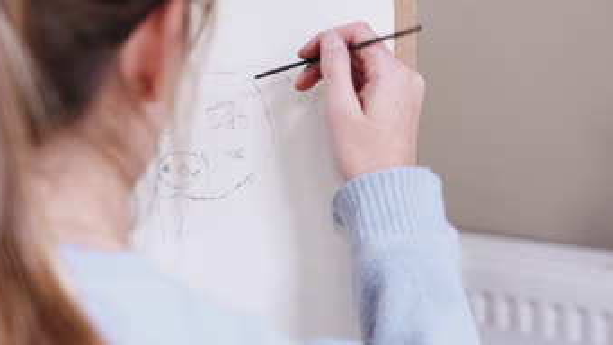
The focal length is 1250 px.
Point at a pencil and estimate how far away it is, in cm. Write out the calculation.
Pixel: (349, 49)
Endpoints: (254, 78), (421, 27)
Span in pixels = sqrt((421 - 254)^2 + (78 - 27)^2) = 175 px
True span: about 15.0 cm
Depth = focal length * true span / span in pixels = 1250 * 15.0 / 175 = 107.1 cm
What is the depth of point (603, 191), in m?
1.32
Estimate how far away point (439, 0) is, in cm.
135.6
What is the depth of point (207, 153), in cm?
112.0
